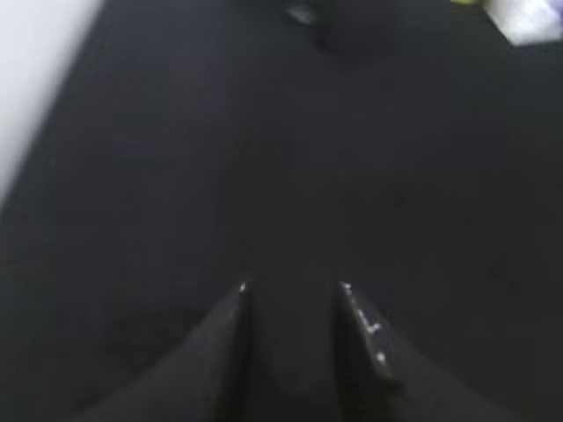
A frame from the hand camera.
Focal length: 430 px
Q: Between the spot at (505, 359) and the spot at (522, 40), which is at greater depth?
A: The spot at (522, 40).
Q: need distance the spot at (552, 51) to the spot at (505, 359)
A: Approximately 32 centimetres.
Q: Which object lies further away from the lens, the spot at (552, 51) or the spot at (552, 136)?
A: The spot at (552, 51).
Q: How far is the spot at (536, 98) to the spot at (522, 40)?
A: Approximately 8 centimetres.
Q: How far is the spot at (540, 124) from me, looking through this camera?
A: Approximately 37 centimetres.
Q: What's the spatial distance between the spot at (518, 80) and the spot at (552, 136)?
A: Approximately 7 centimetres.
